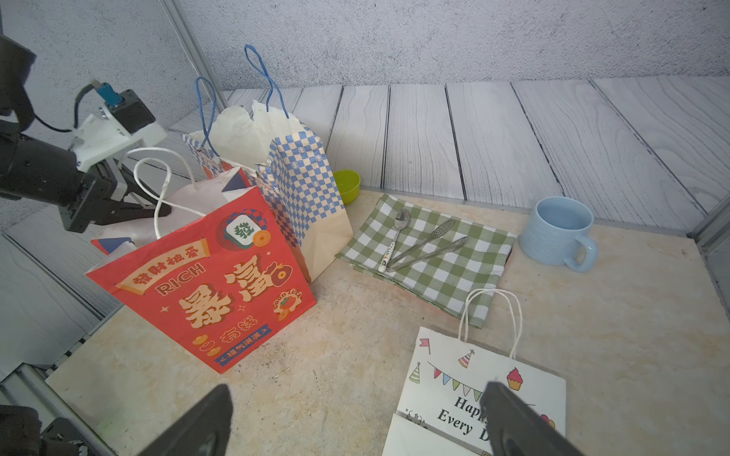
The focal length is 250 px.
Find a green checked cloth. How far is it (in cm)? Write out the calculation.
Pixel: (439, 279)
Endpoints: (367, 220), (498, 281)
Size in the image = sqrt((498 - 367)^2 + (281 - 220)^2) = 145 px
True size: about 30.0 cm
Depth = focal length * true size / size in the image = 250 * 30.0 / 145 = 51.7 cm
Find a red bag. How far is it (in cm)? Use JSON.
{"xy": [216, 284], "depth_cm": 35.7}
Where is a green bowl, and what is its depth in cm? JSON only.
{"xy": [351, 182], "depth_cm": 69.7}
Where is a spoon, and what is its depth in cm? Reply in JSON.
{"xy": [404, 216], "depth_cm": 59.4}
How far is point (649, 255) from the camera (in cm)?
45.7
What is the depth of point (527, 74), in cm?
46.4
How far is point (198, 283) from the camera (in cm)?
34.0
